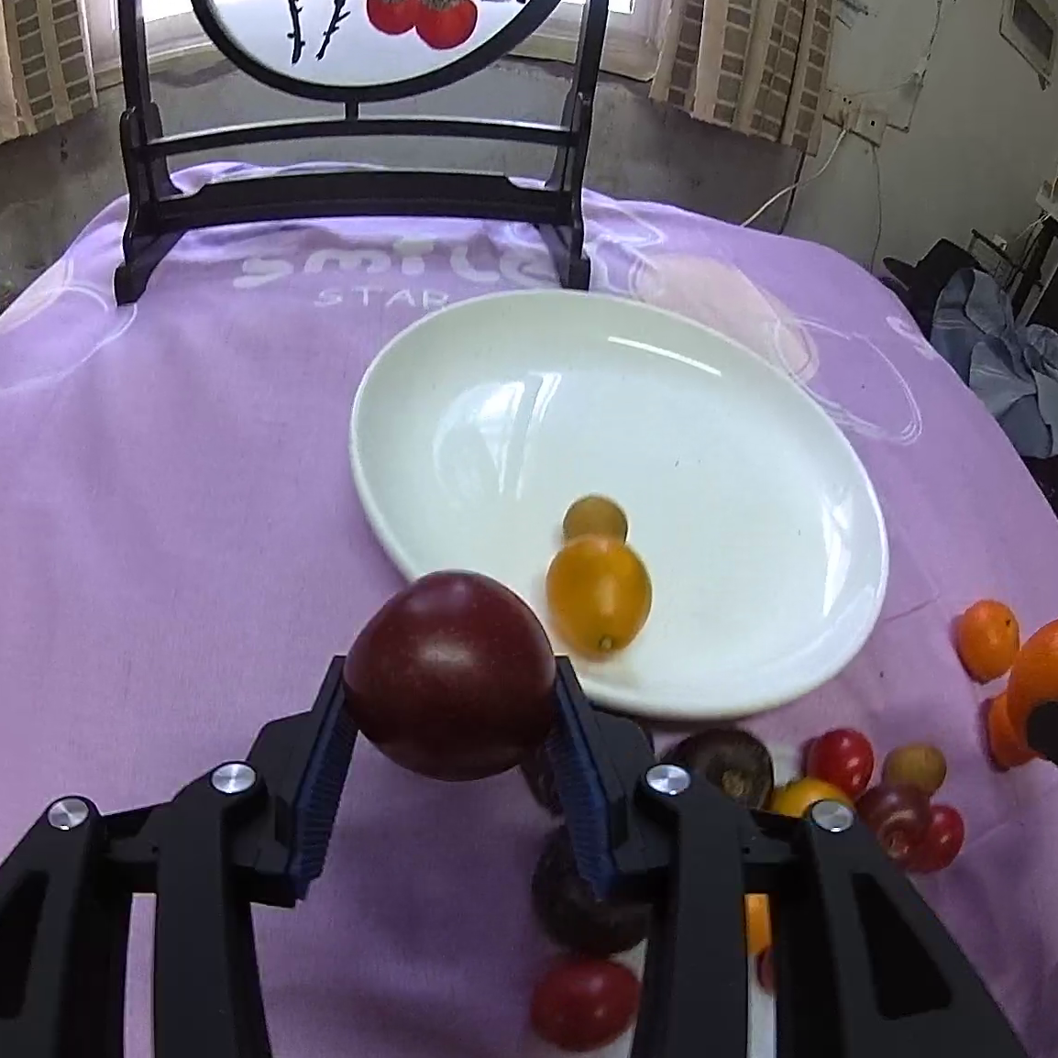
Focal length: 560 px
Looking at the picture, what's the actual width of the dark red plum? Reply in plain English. The true width of the dark red plum is 4.0 cm.
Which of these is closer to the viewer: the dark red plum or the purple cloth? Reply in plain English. The nearer to the camera, of the dark red plum and the purple cloth, is the dark red plum.
